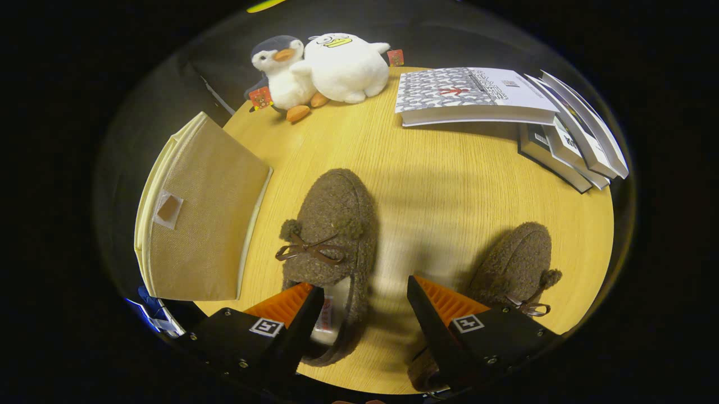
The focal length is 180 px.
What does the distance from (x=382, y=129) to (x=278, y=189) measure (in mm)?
197

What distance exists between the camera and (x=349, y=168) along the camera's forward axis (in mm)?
253

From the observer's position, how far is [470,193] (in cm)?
20.2

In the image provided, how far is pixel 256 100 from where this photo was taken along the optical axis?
0.806ft

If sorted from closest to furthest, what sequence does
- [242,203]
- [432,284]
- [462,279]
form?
[432,284] → [462,279] → [242,203]

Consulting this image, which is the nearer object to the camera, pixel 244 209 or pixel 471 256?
pixel 471 256

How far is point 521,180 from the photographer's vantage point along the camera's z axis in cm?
18.7

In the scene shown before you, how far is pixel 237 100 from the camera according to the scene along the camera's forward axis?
1.885 ft

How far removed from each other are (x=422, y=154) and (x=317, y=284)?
0.218 meters

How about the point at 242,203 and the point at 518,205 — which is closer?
the point at 518,205

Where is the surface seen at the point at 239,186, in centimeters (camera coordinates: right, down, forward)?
(-17.9, -3.8, 21.9)

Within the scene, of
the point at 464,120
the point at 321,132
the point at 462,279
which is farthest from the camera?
the point at 321,132

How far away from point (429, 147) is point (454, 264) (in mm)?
178

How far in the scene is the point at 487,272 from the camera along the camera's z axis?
134mm

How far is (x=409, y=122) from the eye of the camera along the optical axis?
241mm

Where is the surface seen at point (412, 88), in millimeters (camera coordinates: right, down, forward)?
(78, -230, 235)

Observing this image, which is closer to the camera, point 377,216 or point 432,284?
point 432,284

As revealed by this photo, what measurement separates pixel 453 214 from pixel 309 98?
14.01 inches

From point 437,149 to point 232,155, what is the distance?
28.3 cm

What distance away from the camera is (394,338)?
6.65 inches

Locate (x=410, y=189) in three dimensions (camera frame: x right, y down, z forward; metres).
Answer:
(0.057, -0.029, 0.222)

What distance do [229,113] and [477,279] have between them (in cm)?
120.2

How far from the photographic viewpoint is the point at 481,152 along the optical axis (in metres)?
0.213
